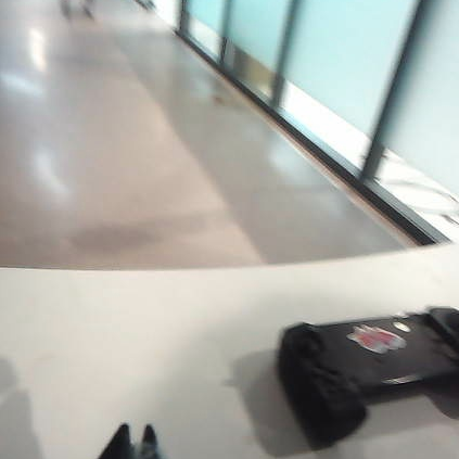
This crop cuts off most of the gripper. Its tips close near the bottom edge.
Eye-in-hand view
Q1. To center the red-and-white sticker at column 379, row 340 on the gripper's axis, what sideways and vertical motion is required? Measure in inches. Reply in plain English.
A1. To line the gripper up with the red-and-white sticker at column 379, row 340 in its own frame, it should move 7.6 inches to the right and 8.9 inches down.

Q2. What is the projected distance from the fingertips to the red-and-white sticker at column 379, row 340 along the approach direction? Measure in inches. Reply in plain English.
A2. The fingertips would draw even with the red-and-white sticker at column 379, row 340 after a forward move of 12.0 inches.

